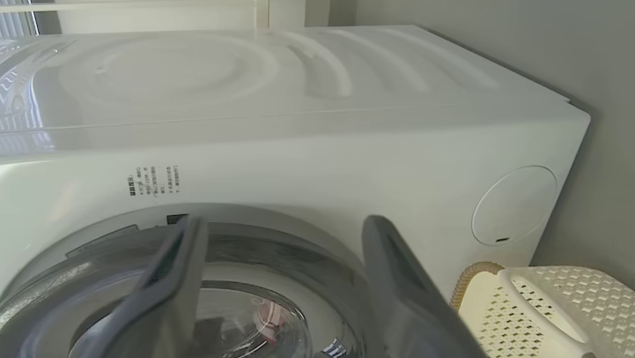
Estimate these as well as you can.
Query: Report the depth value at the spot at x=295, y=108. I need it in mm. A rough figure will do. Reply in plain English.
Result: Close to 428 millimeters.
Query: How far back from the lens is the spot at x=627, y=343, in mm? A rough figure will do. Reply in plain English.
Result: 385 millimeters or so.
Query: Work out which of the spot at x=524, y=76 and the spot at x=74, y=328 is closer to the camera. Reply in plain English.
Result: The spot at x=74, y=328.
